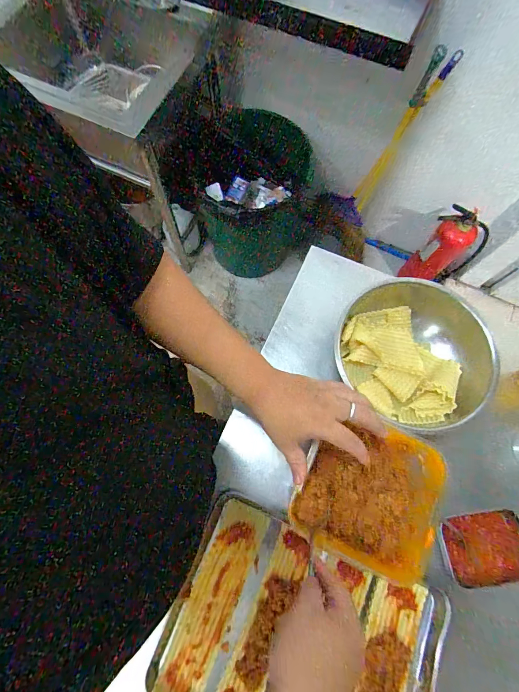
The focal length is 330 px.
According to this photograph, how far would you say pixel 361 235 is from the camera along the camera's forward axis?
4.434 feet

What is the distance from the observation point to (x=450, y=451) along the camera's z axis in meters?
0.683

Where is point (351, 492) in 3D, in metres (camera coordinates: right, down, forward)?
(0.130, 0.207, 0.481)

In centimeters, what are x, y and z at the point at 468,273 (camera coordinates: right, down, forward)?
(78.3, -27.2, 127.5)

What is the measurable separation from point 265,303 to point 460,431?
0.897 meters

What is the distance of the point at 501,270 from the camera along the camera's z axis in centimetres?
119.9

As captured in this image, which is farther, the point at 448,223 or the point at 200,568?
the point at 448,223

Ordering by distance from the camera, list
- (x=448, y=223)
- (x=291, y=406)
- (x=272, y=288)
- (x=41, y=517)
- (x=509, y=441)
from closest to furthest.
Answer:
(x=41, y=517)
(x=291, y=406)
(x=509, y=441)
(x=448, y=223)
(x=272, y=288)

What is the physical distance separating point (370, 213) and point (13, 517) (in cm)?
133.8

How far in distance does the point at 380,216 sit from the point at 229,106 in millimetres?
734

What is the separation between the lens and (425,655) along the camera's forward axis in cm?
50.4

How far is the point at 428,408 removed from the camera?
1.920 ft

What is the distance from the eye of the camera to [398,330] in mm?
635

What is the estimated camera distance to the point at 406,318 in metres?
0.626

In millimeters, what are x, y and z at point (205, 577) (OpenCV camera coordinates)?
(-91, 389, 567)

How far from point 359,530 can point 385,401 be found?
0.226m

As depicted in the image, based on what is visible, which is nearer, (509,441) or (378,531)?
(378,531)

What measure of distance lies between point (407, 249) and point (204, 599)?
1263 millimetres

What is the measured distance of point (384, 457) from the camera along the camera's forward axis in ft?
1.617

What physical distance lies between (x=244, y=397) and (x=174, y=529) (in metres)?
0.164

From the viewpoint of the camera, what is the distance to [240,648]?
0.511m

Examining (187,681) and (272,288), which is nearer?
(187,681)

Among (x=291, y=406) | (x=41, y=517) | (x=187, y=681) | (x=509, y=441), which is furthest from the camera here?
(x=509, y=441)
